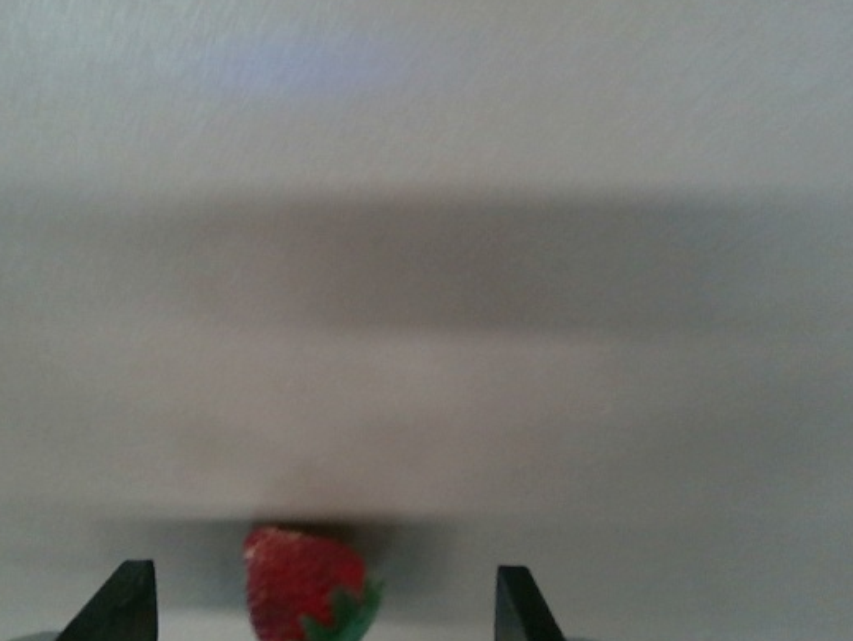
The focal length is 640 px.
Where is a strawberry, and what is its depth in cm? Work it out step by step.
Pixel: (312, 595)
Opposite edges: (247, 591), (373, 617)
Span in the image = √((373 − 247)² + (617 − 591)²) = 129 px
Actual span ≈ 3.1 cm
Depth = focal length × actual span ÷ span in the image = 640 × 3.1 ÷ 129 = 15.4 cm
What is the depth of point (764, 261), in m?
0.139
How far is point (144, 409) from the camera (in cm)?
15.2
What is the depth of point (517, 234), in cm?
13.8
